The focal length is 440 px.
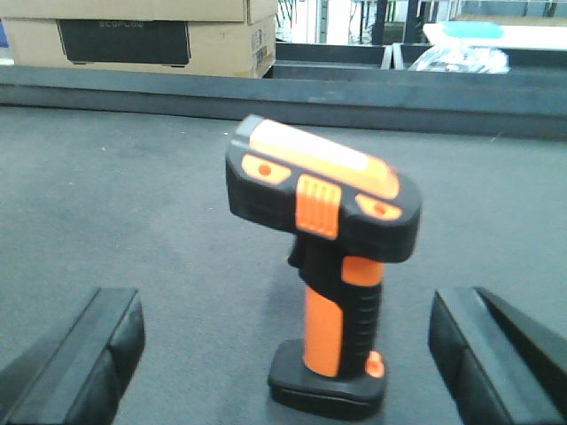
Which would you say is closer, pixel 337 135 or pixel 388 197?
pixel 388 197

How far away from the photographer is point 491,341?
3.60 inches

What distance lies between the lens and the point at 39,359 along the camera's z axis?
0.274ft

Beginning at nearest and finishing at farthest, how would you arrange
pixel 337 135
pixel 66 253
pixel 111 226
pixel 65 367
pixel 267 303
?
1. pixel 65 367
2. pixel 267 303
3. pixel 66 253
4. pixel 111 226
5. pixel 337 135

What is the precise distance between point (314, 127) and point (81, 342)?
0.71 metres

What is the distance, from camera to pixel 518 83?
0.92m

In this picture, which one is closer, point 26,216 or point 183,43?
point 26,216

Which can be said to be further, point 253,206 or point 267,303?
point 267,303

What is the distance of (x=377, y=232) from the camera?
0.688 feet

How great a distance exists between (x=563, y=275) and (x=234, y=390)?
12.76 inches

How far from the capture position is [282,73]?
3.353ft

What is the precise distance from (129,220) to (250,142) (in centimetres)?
33.3

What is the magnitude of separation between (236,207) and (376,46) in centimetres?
153.9

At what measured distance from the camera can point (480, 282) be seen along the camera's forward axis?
409 millimetres

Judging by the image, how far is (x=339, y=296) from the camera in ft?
0.84

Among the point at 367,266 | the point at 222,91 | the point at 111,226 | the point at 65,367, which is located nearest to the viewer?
the point at 65,367

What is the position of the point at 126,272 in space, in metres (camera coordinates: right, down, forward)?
(-0.153, 0.072, 0.429)

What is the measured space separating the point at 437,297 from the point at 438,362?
16 millimetres

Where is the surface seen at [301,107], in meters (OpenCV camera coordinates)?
(0.034, -0.163, 0.775)

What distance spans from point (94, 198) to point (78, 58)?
423 millimetres

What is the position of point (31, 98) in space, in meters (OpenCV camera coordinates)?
(-0.501, -0.201, 0.877)

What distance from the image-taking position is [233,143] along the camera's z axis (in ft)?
0.73

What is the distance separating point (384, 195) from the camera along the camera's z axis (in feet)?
0.71
